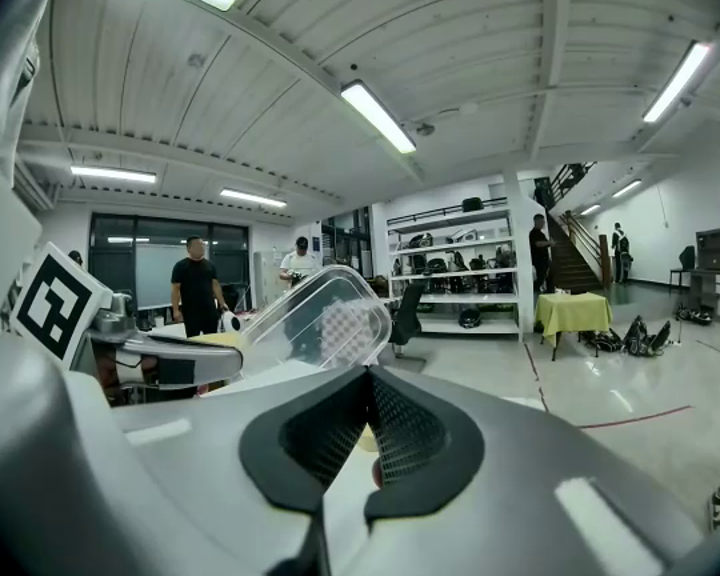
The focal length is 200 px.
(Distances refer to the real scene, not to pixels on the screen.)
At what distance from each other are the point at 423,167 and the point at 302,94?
8.012 feet

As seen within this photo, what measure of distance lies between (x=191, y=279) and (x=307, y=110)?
2353 mm

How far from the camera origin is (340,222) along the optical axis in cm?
581.4

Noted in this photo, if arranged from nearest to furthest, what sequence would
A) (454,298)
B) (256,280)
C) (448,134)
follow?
(448,134), (454,298), (256,280)

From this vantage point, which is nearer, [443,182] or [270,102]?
[270,102]

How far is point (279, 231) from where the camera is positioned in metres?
5.43

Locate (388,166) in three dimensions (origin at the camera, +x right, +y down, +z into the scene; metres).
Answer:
(0.485, -2.127, 3.131)

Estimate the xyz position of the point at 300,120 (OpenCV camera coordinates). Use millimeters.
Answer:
(-730, -1947, 1884)

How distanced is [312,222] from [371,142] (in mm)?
3131

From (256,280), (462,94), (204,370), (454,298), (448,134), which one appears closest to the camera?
(204,370)

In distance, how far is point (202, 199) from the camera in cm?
355.0

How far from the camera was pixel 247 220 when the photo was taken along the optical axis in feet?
15.35

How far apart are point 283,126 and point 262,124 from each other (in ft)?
0.85

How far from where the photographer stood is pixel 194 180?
2.75 m

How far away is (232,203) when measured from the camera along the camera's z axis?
13.340 ft

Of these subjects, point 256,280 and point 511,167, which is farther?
point 256,280

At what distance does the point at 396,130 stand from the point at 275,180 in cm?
242.5

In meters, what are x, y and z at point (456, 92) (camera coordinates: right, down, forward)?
(1.003, -2.051, 1.429)

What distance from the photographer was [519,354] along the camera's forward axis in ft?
6.62

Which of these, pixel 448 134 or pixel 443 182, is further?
pixel 443 182

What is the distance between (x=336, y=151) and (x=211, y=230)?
12.811 ft

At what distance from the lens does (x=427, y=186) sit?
346.0cm

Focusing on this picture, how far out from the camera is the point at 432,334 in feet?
10.72
